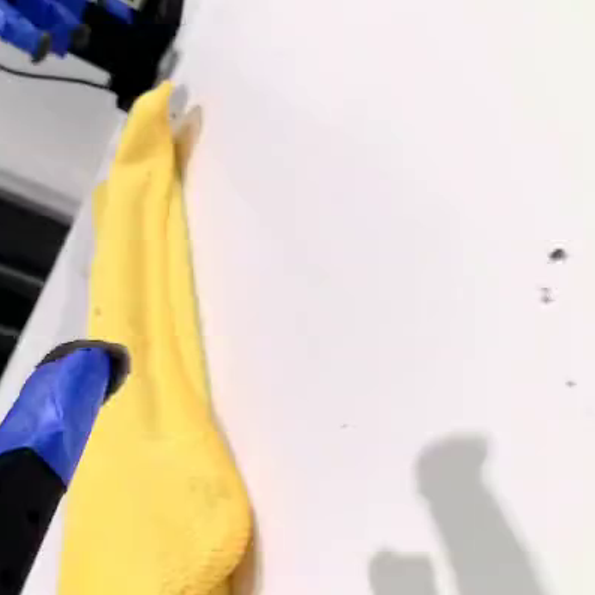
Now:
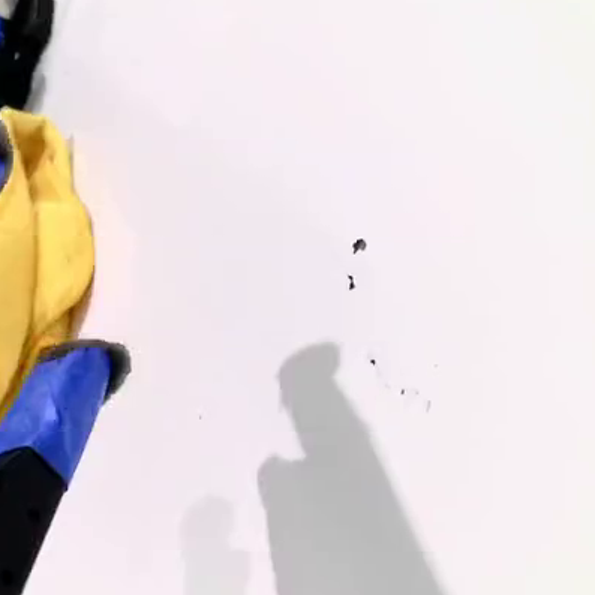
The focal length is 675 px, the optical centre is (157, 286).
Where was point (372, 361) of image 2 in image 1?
[568, 384]
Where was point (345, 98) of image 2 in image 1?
[532, 96]
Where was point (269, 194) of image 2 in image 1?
[434, 196]
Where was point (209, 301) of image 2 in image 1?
[357, 306]
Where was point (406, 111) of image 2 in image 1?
out of view
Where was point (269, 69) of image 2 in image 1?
[435, 64]
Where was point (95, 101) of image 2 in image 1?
[224, 95]
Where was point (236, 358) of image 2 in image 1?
[390, 367]
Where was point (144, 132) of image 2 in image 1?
[282, 128]
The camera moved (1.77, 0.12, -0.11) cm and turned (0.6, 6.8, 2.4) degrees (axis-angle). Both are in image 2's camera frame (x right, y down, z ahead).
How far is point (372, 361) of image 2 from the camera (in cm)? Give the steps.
Match in image 1: (568, 384)
Lens distortion: small
Corrected for the turn = (568, 384) rotated by (-0.6, -6.8, -2.4) degrees = (469, 370)
Parallax in x = 469 − 372 = 97 px
Pixels from centre = 469 − 157 = 312 px
Depth = (focal length × move right − pixels from centre × move ahead) / parallax = (675 × 1.77 − 312 × (-0.11)) / 97 = (1194.75 − (-34.32)) / 97 = 1229.07 / 97 = 12.7 cm
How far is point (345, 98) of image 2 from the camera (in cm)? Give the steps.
Match in image 1: (532, 96)
Lens distortion: small
Corrected for the turn = (532, 96) rotated by (-0.6, -6.8, -2.4) degrees = (425, 101)
Parallax in x = 425 − 345 = 80 px
Pixels from centre = 425 − 157 = 268 px
Depth = (focal length × move right − pixels from centre × move ahead) / parallax = (675 × 1.77 − 268 × (-0.11)) / 80 = (1194.75 − (-29.48)) / 80 = 1224.23 / 80 = 15.3 cm
